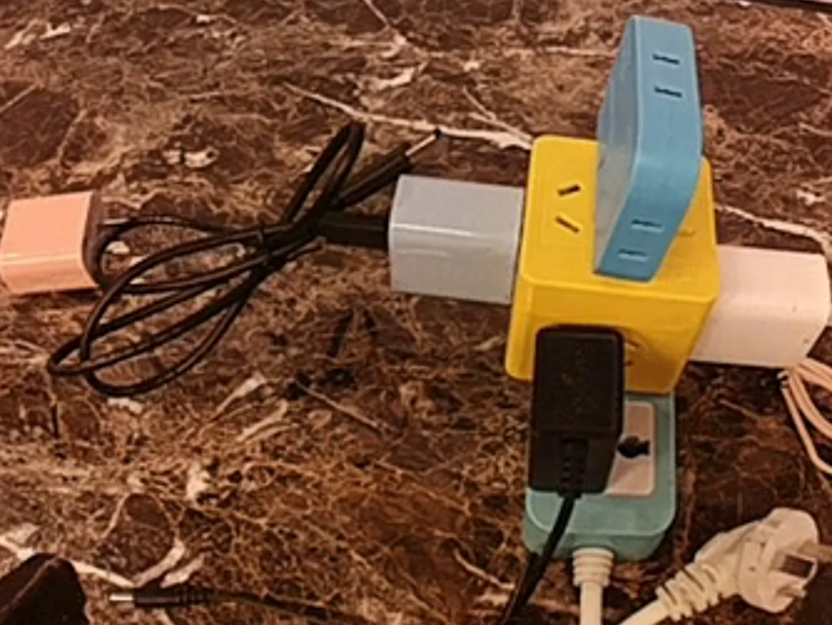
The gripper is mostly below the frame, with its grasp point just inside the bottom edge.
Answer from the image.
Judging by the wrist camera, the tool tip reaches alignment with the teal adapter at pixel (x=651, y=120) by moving up.
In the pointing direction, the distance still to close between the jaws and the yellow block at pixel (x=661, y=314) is fourteen centimetres.
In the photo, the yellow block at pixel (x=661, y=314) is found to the right of the gripper.
